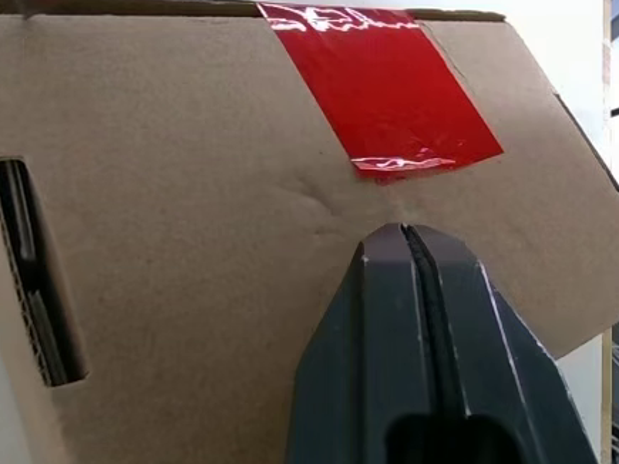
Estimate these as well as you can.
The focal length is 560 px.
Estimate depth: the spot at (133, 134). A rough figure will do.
It's 99 mm away.

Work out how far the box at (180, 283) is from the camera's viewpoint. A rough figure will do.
91 mm.

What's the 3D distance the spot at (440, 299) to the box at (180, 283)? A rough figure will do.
It comes to 43 mm.

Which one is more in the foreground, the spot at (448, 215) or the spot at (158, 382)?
It looks like the spot at (158, 382) is nearer.

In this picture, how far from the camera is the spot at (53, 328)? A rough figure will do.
80 mm, roughly.

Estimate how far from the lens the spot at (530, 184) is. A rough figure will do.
It's 134 mm away.

